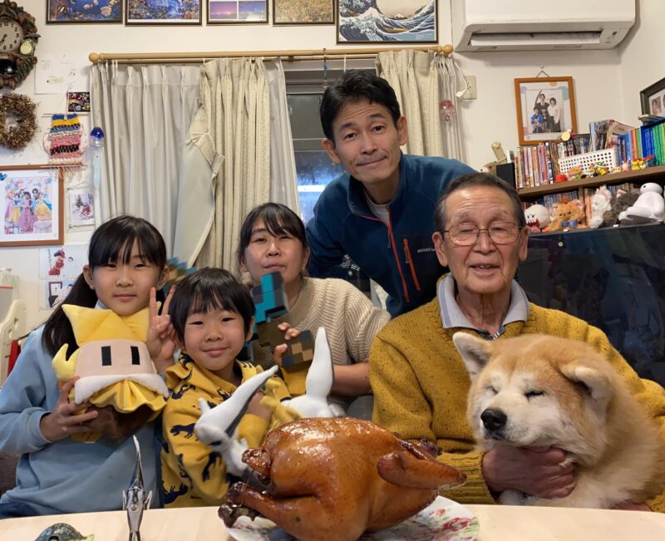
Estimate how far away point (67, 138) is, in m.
3.352
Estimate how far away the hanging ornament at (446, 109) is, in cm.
341.4
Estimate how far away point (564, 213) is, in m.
2.951
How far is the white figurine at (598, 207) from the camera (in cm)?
279.7
